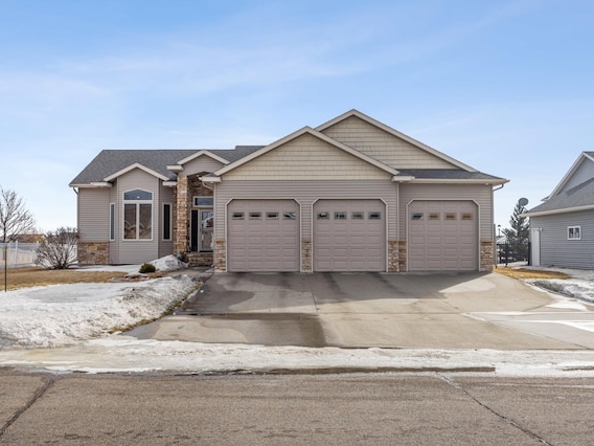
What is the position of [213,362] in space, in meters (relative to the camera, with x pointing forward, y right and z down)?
(6.97, -1.19, 1.99)

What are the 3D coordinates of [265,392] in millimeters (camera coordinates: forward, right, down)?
(5561, -363, 1918)

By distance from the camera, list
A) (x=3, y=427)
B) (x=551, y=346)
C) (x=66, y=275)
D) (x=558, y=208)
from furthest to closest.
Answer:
(x=558, y=208) → (x=66, y=275) → (x=551, y=346) → (x=3, y=427)

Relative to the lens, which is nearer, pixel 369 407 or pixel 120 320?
pixel 369 407

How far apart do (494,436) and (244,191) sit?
48.8ft

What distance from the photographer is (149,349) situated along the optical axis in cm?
785

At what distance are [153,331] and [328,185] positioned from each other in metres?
10.5

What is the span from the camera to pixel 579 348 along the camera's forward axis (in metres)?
8.23

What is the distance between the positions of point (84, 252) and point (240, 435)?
21701mm

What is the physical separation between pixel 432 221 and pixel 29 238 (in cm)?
4272

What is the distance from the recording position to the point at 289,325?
10186 mm

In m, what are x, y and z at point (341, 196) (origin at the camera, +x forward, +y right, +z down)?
(18.50, 1.67, -1.01)

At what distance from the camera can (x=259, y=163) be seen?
18525 millimetres

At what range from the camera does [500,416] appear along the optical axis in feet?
15.7

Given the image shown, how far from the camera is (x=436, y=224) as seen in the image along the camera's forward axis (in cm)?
1938

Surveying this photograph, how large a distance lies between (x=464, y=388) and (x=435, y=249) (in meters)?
14.1

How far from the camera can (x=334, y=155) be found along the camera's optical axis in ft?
61.0

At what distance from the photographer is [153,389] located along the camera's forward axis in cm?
558

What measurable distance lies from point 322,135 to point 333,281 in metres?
5.62

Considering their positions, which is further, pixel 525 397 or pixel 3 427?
pixel 525 397

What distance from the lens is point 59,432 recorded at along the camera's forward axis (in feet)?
14.0

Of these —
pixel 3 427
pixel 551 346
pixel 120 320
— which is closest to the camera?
pixel 3 427

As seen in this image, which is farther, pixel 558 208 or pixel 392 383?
pixel 558 208
